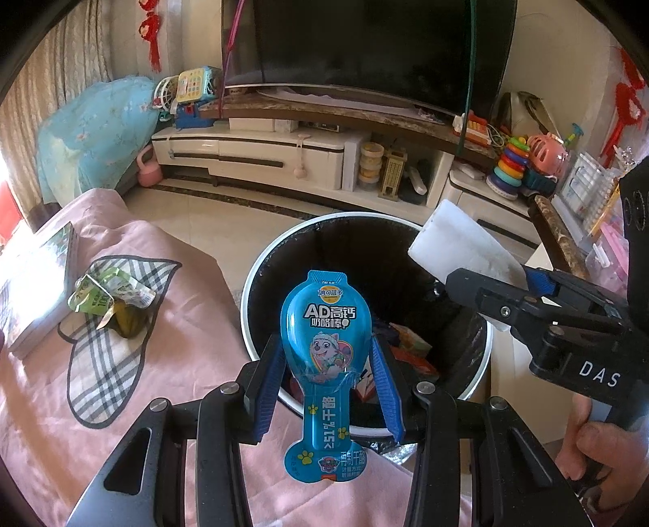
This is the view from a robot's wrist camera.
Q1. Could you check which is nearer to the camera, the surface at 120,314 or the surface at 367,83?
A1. surface at 120,314

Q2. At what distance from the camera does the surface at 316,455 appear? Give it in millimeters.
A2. 86

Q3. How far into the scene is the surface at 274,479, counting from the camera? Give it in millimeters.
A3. 107

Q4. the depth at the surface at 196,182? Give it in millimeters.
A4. 1101

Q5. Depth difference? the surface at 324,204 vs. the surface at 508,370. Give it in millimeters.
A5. 386

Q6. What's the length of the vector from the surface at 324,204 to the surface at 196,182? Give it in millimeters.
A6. 703

